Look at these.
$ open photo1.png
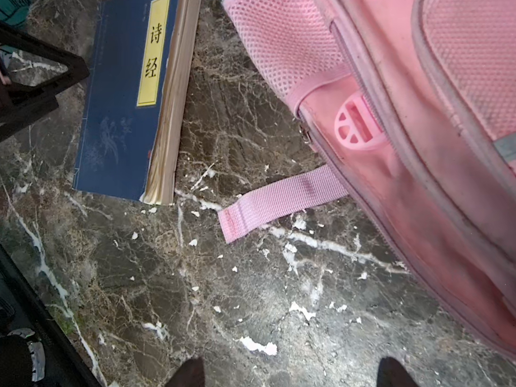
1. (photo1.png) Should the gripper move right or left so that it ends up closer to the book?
left
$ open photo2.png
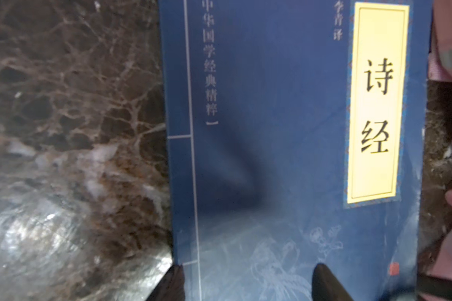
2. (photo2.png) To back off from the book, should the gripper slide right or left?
left
